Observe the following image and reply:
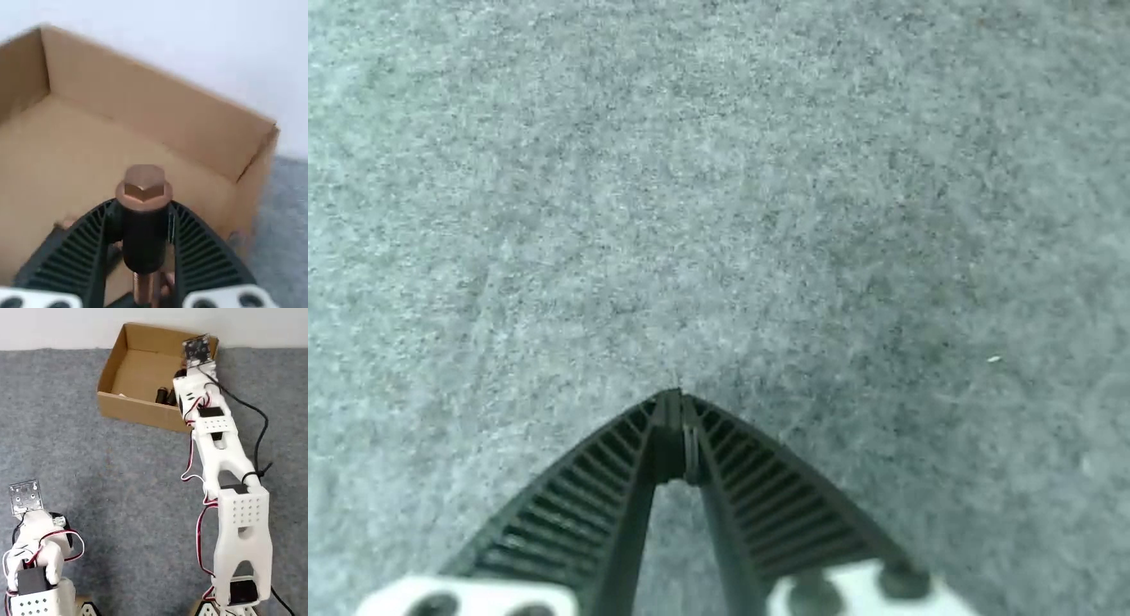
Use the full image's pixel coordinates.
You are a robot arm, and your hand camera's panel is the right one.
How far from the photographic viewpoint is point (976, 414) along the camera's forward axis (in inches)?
6.45

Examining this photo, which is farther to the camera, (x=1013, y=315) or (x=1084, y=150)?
(x=1084, y=150)

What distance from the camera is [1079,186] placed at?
190mm

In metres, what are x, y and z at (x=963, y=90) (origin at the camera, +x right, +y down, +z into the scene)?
(0.085, -0.075, 0.200)

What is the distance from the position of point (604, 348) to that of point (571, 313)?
0.015m

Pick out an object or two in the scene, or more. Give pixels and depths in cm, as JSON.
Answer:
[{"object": "grey carpet", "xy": [720, 193], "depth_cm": 18.2}]

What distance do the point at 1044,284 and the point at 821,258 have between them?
0.068m

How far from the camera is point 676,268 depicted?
0.570ft

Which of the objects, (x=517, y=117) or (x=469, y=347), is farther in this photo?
(x=517, y=117)

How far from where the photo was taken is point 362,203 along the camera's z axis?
0.578ft

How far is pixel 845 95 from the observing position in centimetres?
19.7

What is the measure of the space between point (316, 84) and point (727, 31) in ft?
0.452

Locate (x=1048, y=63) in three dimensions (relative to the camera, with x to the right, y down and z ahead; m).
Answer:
(0.118, -0.087, 0.206)

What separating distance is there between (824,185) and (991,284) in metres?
0.059

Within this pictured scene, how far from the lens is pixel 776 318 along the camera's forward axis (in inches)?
6.70

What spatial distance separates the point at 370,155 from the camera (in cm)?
18.1

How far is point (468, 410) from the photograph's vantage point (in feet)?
0.516
